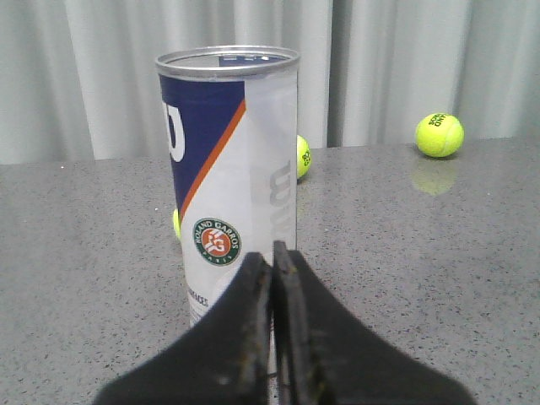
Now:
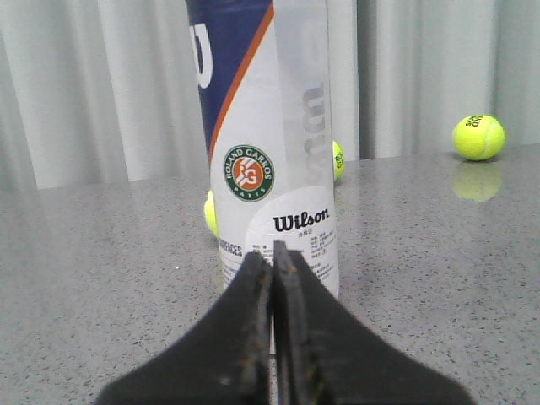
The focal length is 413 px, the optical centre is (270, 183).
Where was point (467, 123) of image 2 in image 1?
[430, 122]
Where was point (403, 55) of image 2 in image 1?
[376, 46]
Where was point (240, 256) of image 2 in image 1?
[207, 306]
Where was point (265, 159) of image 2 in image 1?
[233, 232]
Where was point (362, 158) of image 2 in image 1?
[329, 145]
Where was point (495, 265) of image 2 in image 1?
[437, 287]
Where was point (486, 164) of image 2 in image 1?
[444, 163]
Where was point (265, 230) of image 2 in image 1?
hidden
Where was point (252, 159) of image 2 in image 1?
[221, 231]
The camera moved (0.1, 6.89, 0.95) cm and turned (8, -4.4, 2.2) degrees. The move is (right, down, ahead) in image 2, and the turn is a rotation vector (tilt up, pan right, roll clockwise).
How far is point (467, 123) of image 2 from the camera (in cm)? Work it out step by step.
Match in image 1: (430, 122)
Lens distortion: small
Without the rotation = (430, 122) rotated by (-8, 4.4, -2.2) degrees = (464, 172)
Disparity in y = 172 - 123 = 49 px
Pixels from centre = 172 - 183 = -11 px
Depth = (focal length × move down - pixels from centre × move ahead) / disparity = (413 × 6.89 - (-11) × 0.95) / 49 = (2845.57 - (-10.45)) / 49 = 2856.02 / 49 = 58.3 cm
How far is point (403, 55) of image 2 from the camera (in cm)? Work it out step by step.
Match in image 1: (376, 46)
Lens distortion: small
Without the rotation = (376, 46) rotated by (-8, 4.4, -2.2) degrees = (402, 101)
Disparity in y = 101 - 55 = 46 px
Pixels from centre = 101 - 183 = -82 px
Depth = (focal length × move down - pixels from centre × move ahead) / disparity = (413 × 6.89 - (-82) × 0.95) / 46 = (2845.57 - (-77.9)) / 46 = 2923.47 / 46 = 63.6 cm
